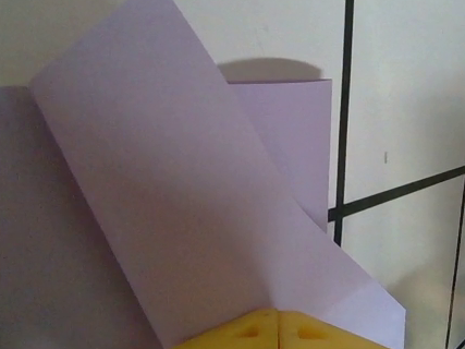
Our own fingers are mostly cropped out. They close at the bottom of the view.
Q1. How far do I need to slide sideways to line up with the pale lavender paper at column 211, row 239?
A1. left by 1.2 centimeters

